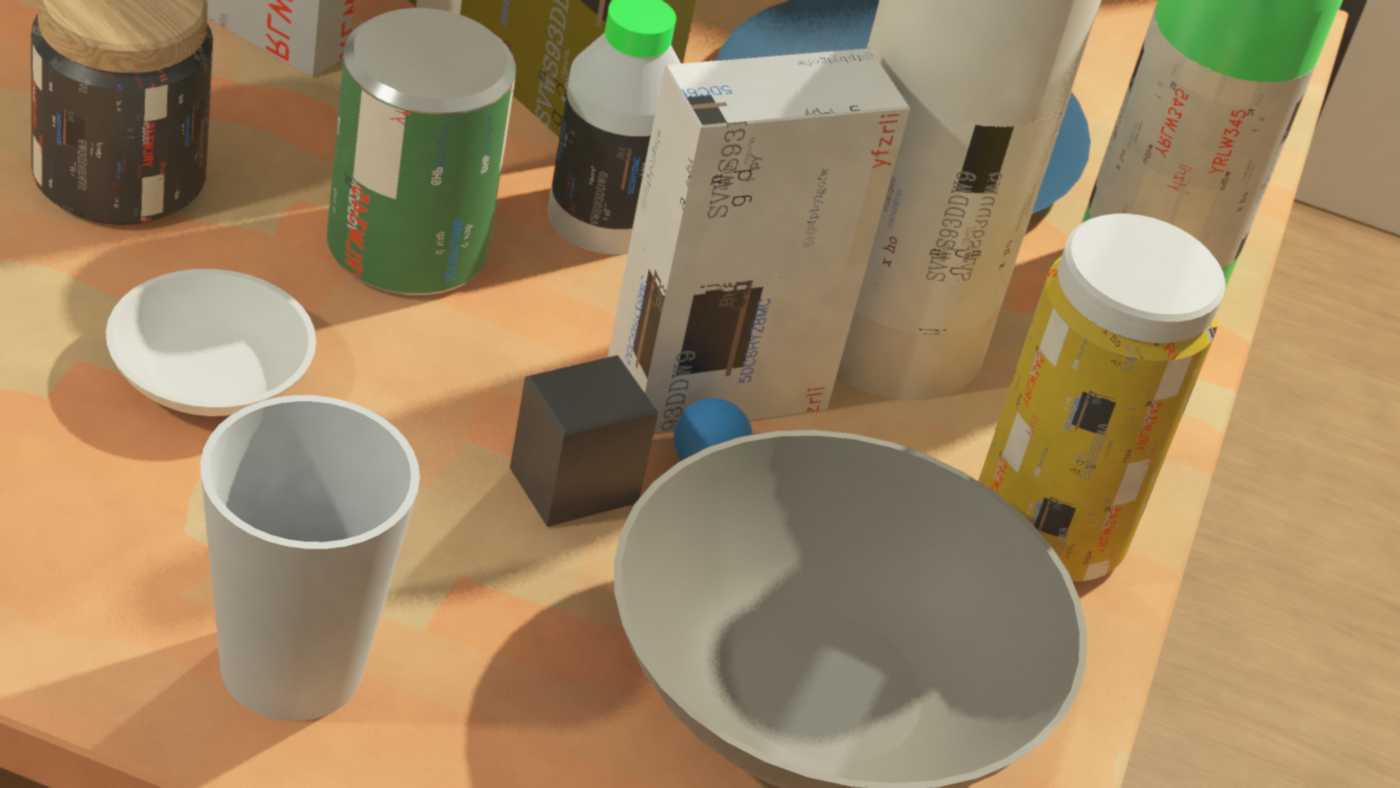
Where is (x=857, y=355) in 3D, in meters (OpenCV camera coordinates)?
(0.070, -0.017, 1.156)

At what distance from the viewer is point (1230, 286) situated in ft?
4.166

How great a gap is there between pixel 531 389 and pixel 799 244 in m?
0.127

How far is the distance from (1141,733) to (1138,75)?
877mm

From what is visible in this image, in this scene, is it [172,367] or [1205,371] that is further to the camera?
[1205,371]

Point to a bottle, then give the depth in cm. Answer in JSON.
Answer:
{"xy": [610, 126], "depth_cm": 115.9}

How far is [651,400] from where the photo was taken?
3.629ft

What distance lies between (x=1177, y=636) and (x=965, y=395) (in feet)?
2.963

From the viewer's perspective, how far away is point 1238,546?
211.0cm

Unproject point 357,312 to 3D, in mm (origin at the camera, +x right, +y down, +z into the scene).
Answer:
(-152, -36, 1148)

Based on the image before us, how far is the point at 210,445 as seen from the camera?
0.922m

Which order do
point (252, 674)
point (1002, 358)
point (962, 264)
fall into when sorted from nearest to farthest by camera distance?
1. point (252, 674)
2. point (962, 264)
3. point (1002, 358)

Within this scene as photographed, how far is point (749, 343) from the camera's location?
110.4 cm

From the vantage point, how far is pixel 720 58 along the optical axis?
4.292 feet

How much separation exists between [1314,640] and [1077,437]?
1077mm

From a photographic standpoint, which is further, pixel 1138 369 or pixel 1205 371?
pixel 1205 371

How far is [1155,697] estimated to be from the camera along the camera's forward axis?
6.465ft

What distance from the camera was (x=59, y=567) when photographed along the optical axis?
39.75 inches
